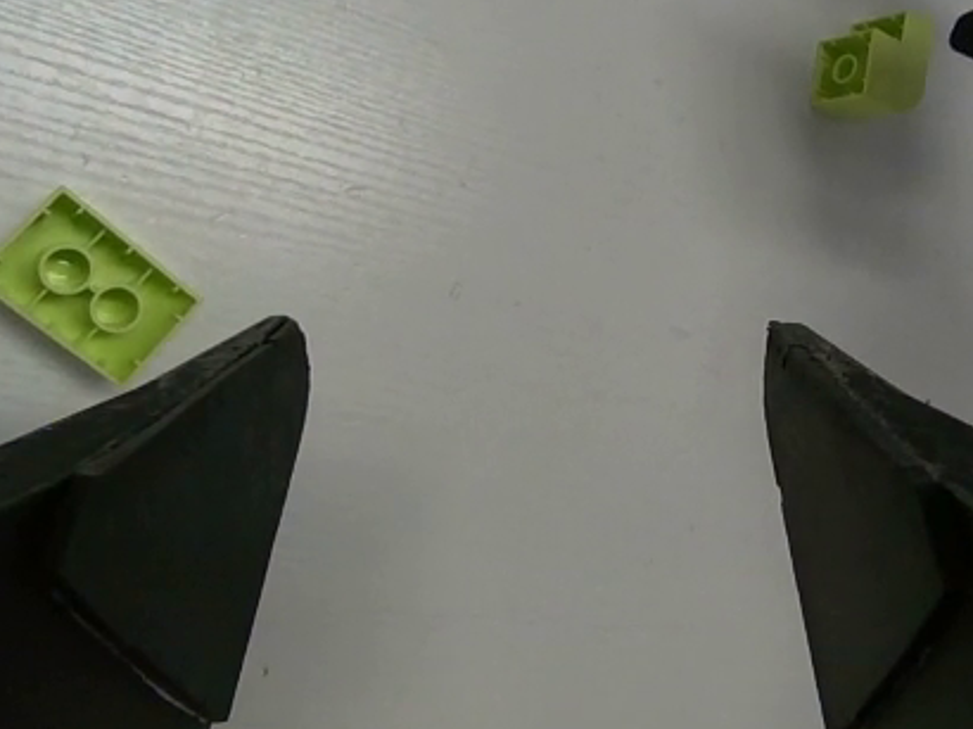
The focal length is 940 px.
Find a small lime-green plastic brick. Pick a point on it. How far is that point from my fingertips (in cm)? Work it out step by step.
Where the fingertips would meet: at (532, 342), depth ~ 14.9 cm
Small lime-green plastic brick: at (65, 274), depth ~ 24.7 cm
Forward = object depth - fingertip depth = 24.7 - 14.9 = 9.8 cm
Right of the fingertips ~ -12.8 cm
Down from the fingertips ~ -0.7 cm
Distance = sqrt(forward**2 + right**2 + down**2) = sqrt(9.8**2 + (-12.8)**2 + (-0.7)**2) = 16.1 cm
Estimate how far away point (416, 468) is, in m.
0.316
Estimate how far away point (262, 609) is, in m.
0.287
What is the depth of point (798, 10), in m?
0.420
